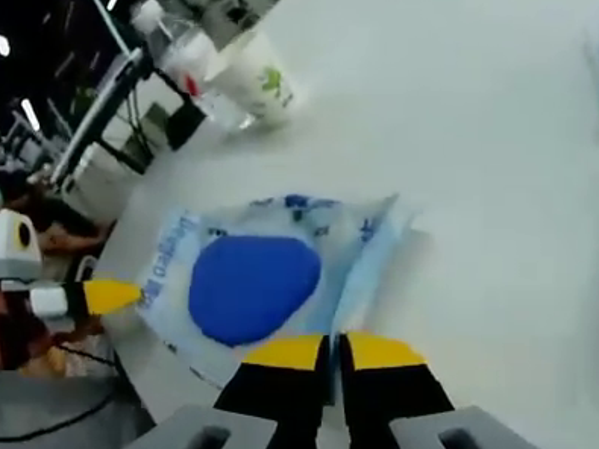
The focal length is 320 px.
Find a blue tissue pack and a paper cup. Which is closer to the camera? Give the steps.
Blue tissue pack: pixel (238, 278), depth ≈ 18.6 cm
Paper cup: pixel (247, 73), depth ≈ 25.4 cm
Depths: 18.6 < 25.4
Closer to the camera: blue tissue pack
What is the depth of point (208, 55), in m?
0.291
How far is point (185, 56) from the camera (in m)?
0.275
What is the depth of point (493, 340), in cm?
10.9
